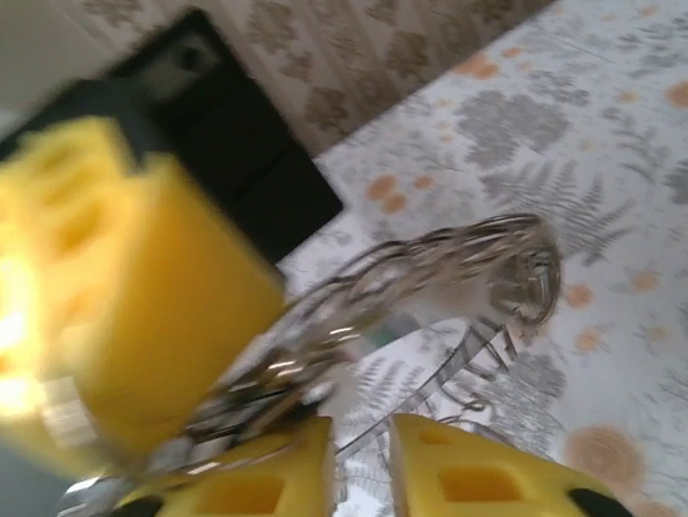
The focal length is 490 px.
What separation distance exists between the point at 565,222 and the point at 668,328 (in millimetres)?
120

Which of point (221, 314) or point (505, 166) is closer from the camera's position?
point (221, 314)

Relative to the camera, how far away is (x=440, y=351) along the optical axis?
1.250 feet

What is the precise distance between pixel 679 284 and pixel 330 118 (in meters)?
0.539

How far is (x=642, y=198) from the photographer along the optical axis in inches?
14.58

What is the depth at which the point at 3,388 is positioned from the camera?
0.061 meters

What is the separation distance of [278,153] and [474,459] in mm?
93

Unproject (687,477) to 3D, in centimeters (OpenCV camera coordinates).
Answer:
(18.2, 11.6, 25.3)

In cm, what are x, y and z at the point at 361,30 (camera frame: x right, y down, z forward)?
(2.4, -31.6, 67.1)

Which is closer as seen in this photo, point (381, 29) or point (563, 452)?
point (563, 452)

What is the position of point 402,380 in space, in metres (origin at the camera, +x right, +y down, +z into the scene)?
(0.046, 0.095, 0.384)

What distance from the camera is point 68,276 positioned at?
6.8 cm

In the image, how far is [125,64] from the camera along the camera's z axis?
124 mm

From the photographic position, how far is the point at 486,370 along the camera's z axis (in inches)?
13.70

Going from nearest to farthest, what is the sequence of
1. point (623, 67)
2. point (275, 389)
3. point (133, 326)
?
1. point (133, 326)
2. point (275, 389)
3. point (623, 67)

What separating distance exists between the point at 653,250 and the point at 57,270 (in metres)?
0.376

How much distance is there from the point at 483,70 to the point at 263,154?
21.64 inches

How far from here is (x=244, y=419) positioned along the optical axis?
81 mm

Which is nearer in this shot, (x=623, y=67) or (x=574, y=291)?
(x=574, y=291)

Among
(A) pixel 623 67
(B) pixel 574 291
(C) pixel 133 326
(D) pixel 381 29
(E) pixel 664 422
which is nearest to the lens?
(C) pixel 133 326

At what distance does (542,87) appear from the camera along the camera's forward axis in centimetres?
52.1

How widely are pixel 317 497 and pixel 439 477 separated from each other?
0.056 feet

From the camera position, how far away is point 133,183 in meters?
0.074
